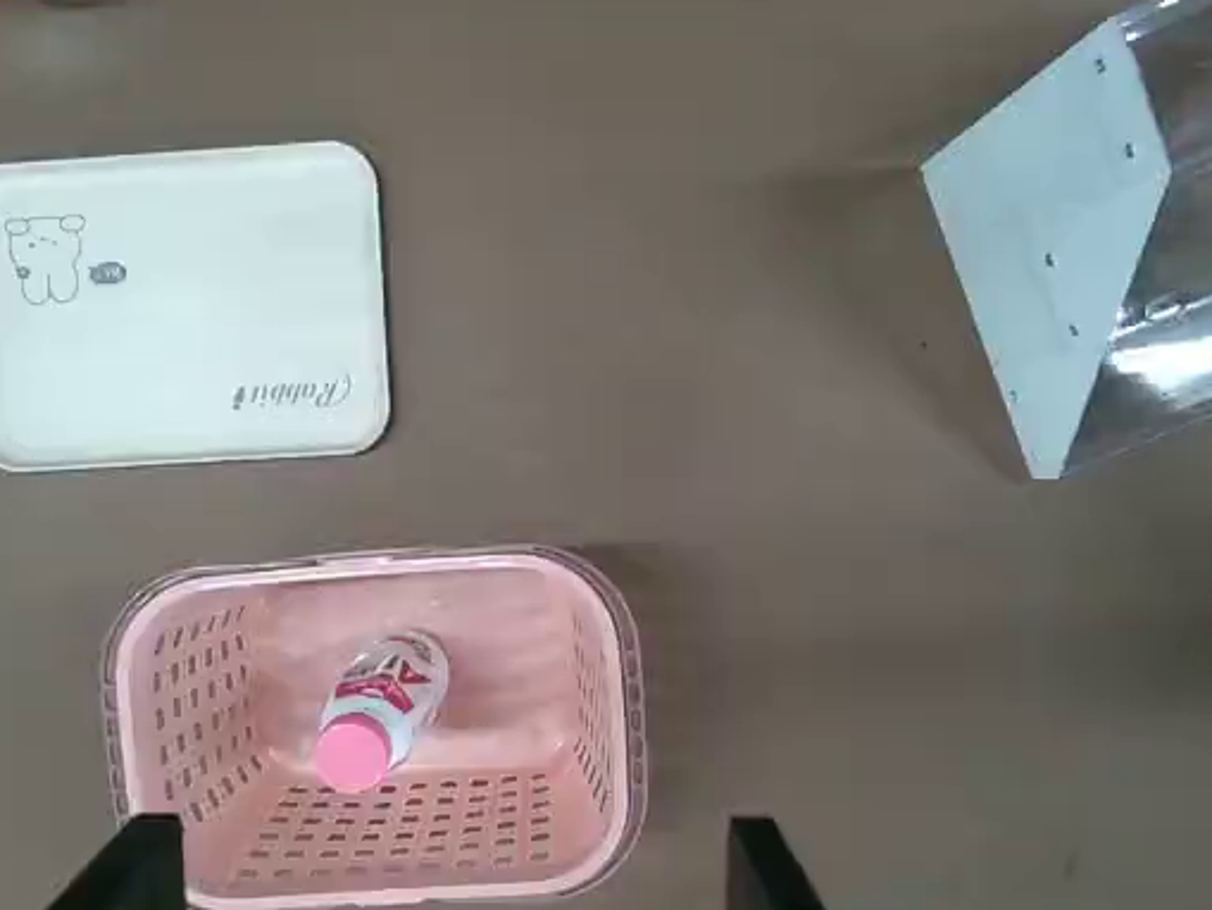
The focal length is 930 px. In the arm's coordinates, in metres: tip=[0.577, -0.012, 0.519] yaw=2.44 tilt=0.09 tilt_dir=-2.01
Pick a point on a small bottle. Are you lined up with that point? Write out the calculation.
Small bottle: pixel (389, 696)
Where the gripper would land: (528, 569)
Offset right in the image ≈ -0.074 m
Offset up in the image ≈ -0.056 m
Image right, in the arm's axes = (cos(yaw), sin(yaw)) = (cos(2.44), sin(2.44)) = (-0.764, 0.645)
Image up, in the arm's axes = (-sin(yaw), cos(yaw)) = (-0.645, -0.764)
Move = offset right * image right + offset up * image up = -0.074 * (-0.764, 0.645) + (-0.056) * (-0.645, -0.764) = (0.093, -0.005) m
New position = tip + move = (0.577, -0.012) + (0.093, -0.005) = (0.670, -0.017) m
Distance to move = sqrt(0.093^2 + (-0.005)^2) = 0.093 m
Lined up (within 0.02 m)? 0.093 >= 0.02, so no
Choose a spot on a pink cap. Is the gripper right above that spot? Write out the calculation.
Pink cap: pixel (351, 756)
Where the gripper would land: (528, 569)
Offset right in the image ≈ -0.087 m
Offset up in the image ≈ -0.078 m
Image right, in the arm's axes = (cos(yaw), sin(yaw)) = (cos(2.44), sin(2.44)) = (-0.764, 0.645)
Image up, in the arm's axes = (-sin(yaw), cos(yaw)) = (-0.645, -0.764)
Move = offset right * image right + offset up * image up = -0.087 * (-0.764, 0.645) + (-0.078) * (-0.645, -0.764) = (0.117, 0.003) m
New position = tip + move = (0.577, -0.012) + (0.117, 0.003) = (0.694, -0.009) m
Distance to move = sqrt(0.117^2 + 0.003^2) = 0.117 m
Lined up (within 0.02 m)? 0.117 >= 0.02, so no
